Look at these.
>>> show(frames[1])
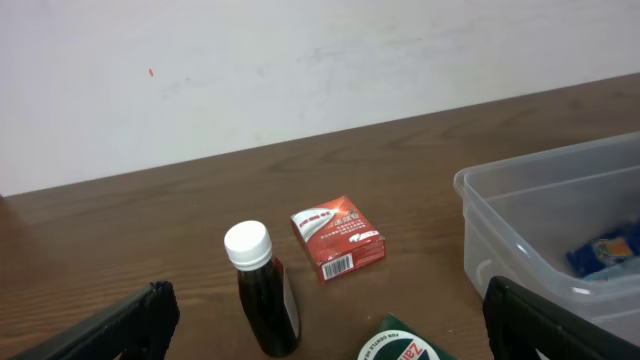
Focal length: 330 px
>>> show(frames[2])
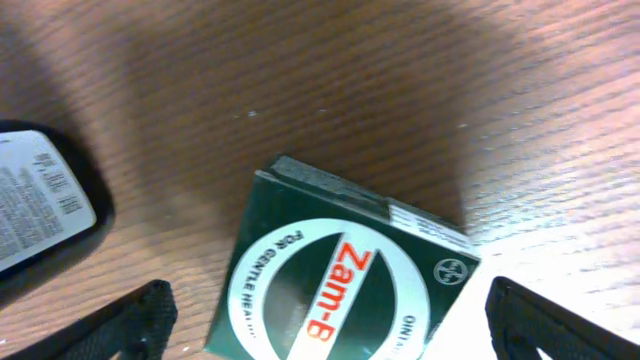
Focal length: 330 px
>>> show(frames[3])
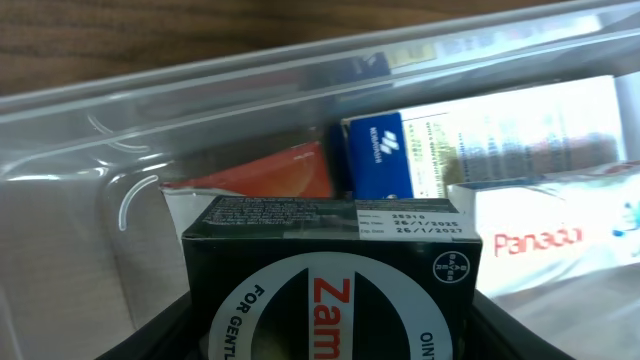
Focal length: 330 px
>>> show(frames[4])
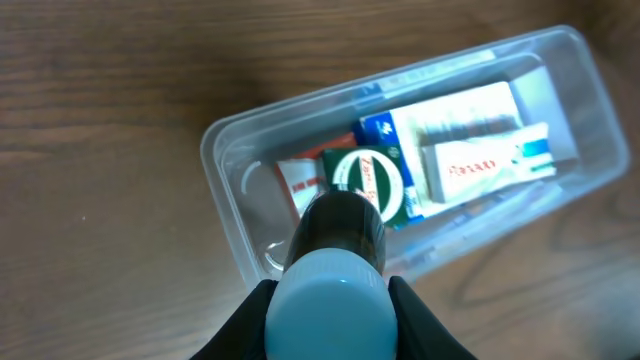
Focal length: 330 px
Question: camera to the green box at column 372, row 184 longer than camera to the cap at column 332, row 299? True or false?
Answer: true

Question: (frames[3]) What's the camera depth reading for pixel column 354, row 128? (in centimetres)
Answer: around 16.0 cm

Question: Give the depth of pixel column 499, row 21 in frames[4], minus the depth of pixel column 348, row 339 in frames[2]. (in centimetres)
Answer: 28.7 cm

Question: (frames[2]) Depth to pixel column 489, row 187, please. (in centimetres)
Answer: around 10.2 cm

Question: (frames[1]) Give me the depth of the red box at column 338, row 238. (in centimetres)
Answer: around 31.8 cm

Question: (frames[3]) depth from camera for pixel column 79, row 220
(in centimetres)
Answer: around 15.6 cm

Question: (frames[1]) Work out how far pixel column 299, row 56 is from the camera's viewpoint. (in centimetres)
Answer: around 54.4 cm

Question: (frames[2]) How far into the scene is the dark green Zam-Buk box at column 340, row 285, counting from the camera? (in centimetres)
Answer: around 8.6 cm

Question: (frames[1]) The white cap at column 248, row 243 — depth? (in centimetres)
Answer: around 21.8 cm

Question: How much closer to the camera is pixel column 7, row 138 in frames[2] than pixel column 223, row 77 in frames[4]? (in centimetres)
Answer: 19.6 cm

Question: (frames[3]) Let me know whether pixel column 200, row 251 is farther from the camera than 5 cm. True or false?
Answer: true

